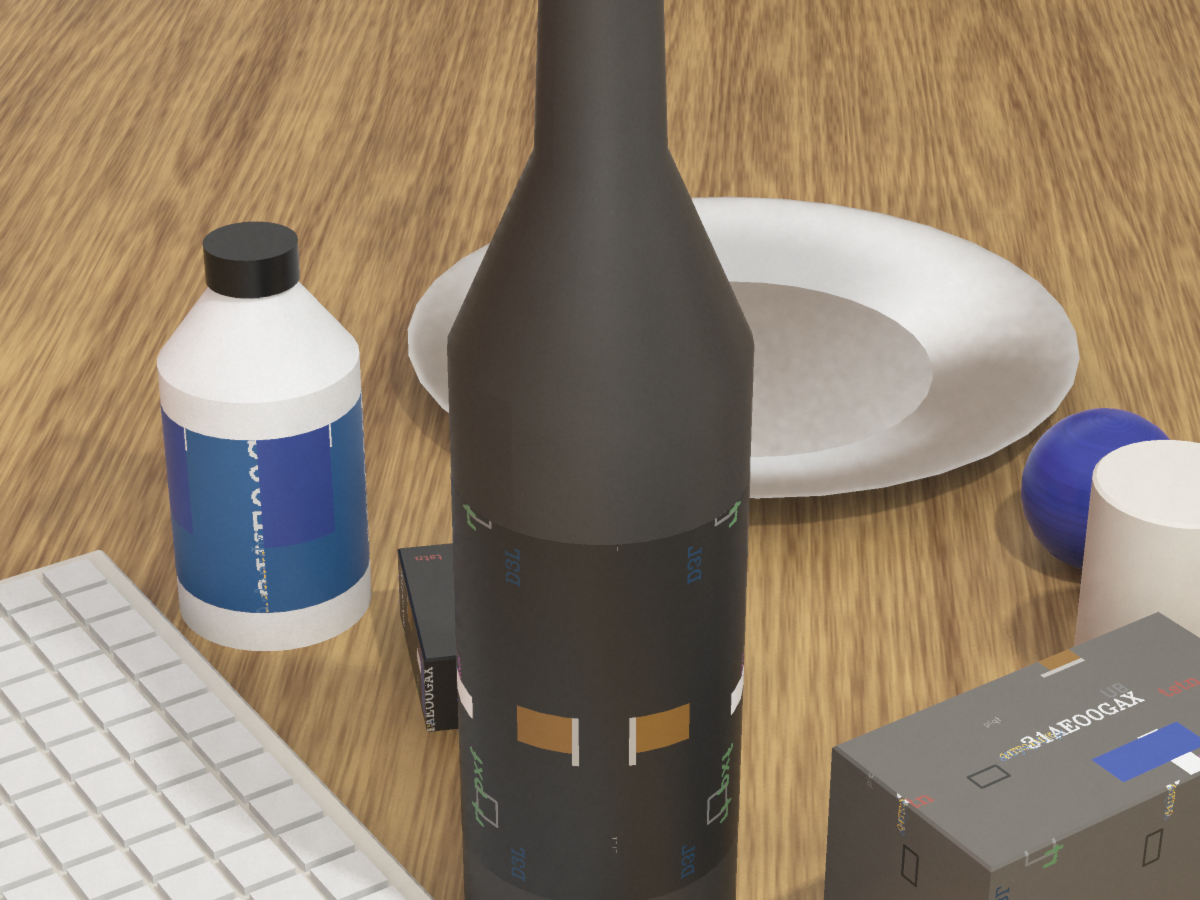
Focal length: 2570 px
In this image, the depth of the bottle seen at column 264, row 452 is roughly 32.0 inches.
Between the surface at column 361, row 195 and the bottle seen at column 264, row 452, the distance is 15.1 inches.
From the viewpoint of this photo, the surface at column 261, row 480 is 32.2 inches away.
Seen from the camera, the surface at column 559, row 648 lies at a depth of 25.1 inches.
Seen from the camera, the surface at column 814, row 844 lies at a depth of 29.9 inches.
Between the surface at column 297, row 599 and the surface at column 751, row 237, the greater distance from the camera belongs to the surface at column 751, row 237.
